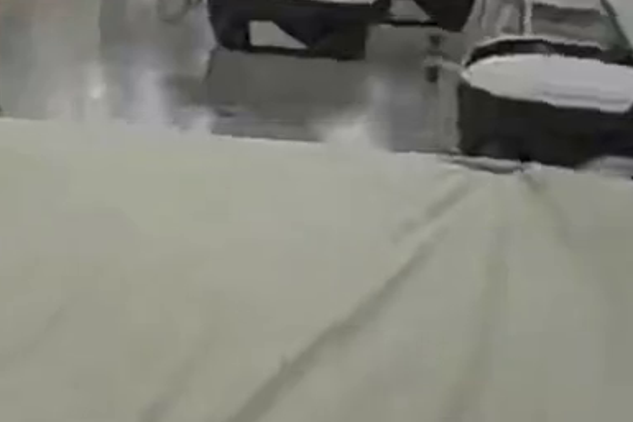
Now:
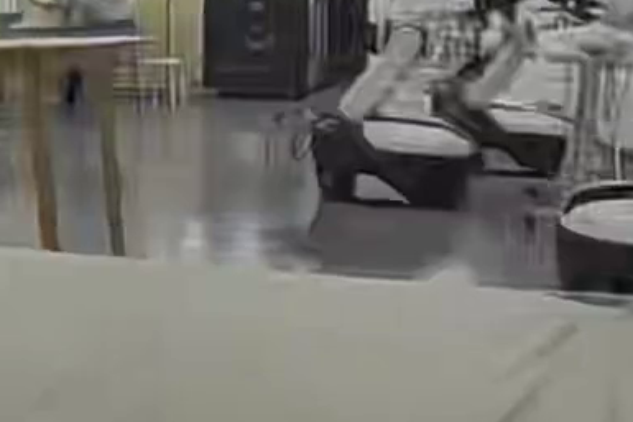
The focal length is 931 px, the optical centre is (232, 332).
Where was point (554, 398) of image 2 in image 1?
[429, 281]
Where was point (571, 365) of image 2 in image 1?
[451, 242]
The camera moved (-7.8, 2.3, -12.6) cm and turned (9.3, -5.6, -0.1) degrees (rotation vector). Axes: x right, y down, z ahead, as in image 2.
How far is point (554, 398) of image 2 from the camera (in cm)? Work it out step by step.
Match in image 1: (429, 281)
Lens distortion: too large to triangulate
Depth ≈ 82.8 cm
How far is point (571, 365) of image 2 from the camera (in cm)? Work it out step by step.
Match in image 1: (451, 242)
Lens distortion: too large to triangulate
Depth ≈ 91.9 cm
